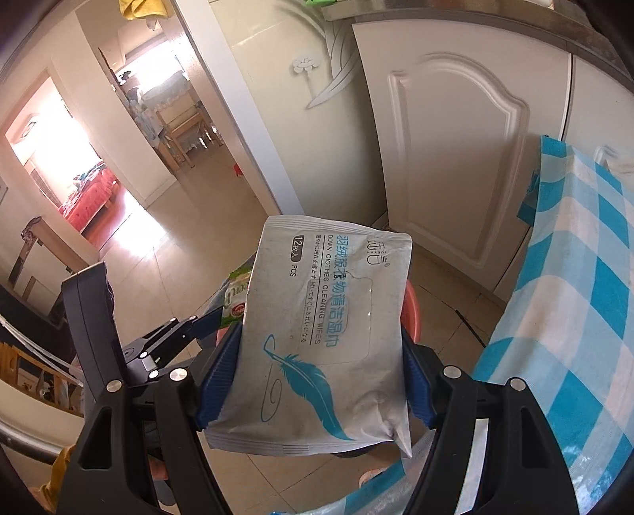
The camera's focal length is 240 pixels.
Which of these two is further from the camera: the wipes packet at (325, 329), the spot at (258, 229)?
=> The spot at (258, 229)
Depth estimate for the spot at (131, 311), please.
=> 1.139 m
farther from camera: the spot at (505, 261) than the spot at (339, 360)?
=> Yes
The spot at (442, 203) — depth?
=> 0.520 m
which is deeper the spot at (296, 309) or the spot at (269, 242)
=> The spot at (269, 242)
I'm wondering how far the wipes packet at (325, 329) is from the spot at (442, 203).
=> 0.533 m
